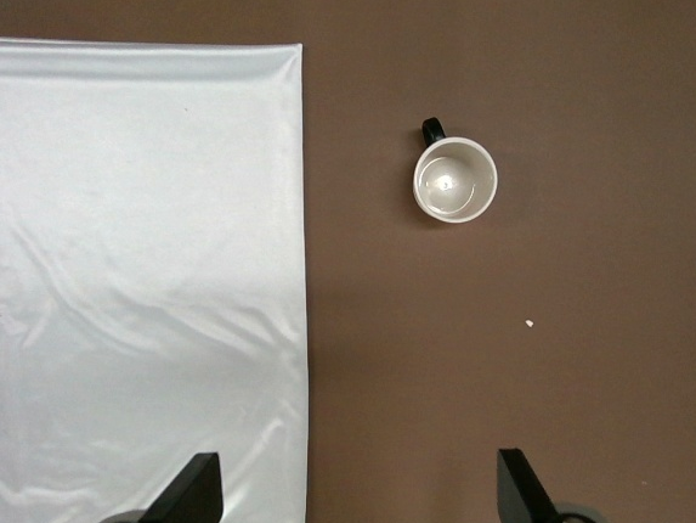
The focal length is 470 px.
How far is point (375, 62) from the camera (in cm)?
59.1
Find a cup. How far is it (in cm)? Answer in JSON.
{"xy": [454, 178], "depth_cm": 60.5}
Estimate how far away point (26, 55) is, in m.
0.59
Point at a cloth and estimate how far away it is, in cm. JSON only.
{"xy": [154, 336], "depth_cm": 63.6}
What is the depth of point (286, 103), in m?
0.60
